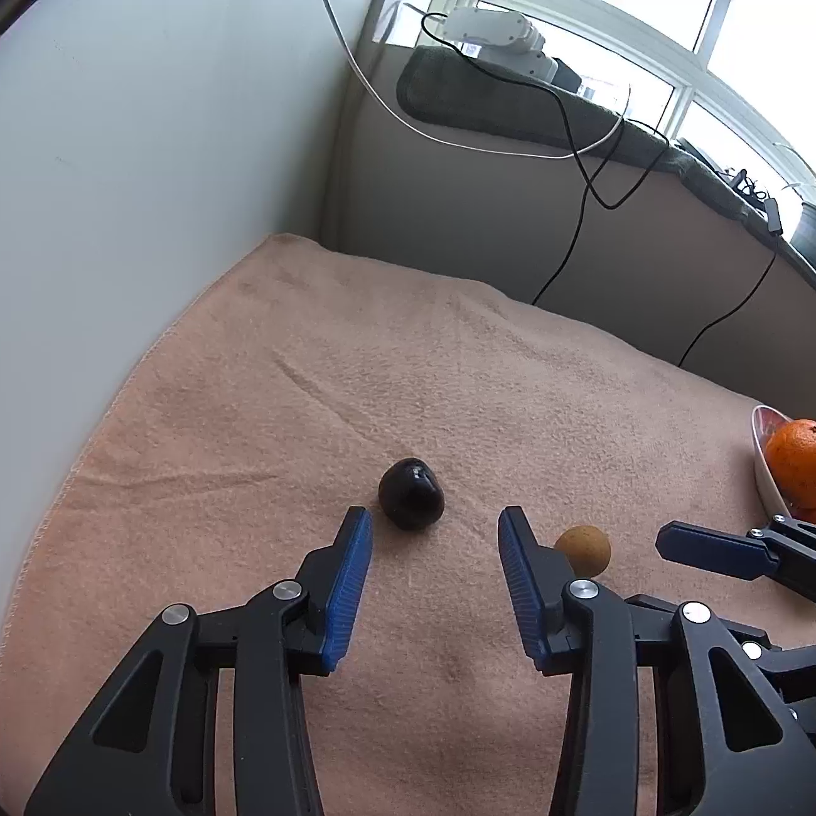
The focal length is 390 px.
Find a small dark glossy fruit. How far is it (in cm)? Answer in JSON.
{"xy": [410, 494], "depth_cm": 13.7}
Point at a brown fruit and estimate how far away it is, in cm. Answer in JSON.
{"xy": [584, 545], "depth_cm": 13.9}
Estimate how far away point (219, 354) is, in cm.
16.9
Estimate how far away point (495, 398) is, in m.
0.21
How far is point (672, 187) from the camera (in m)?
0.31
